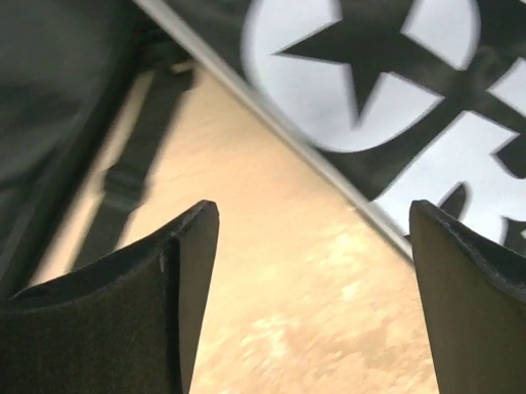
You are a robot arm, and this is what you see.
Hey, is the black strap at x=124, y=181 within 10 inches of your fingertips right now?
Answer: yep
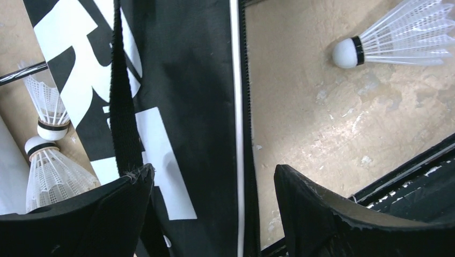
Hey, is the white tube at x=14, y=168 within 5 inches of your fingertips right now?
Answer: nope
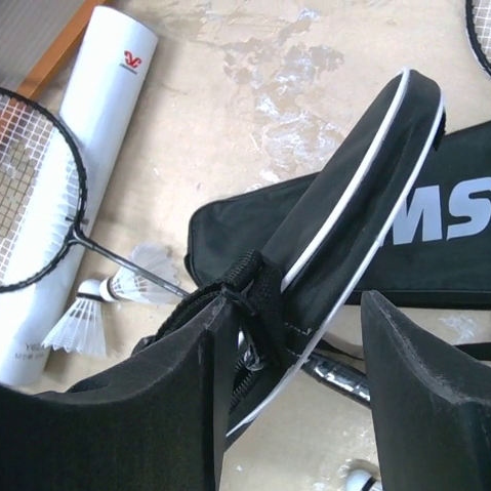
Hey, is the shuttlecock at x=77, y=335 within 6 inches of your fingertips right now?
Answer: nope
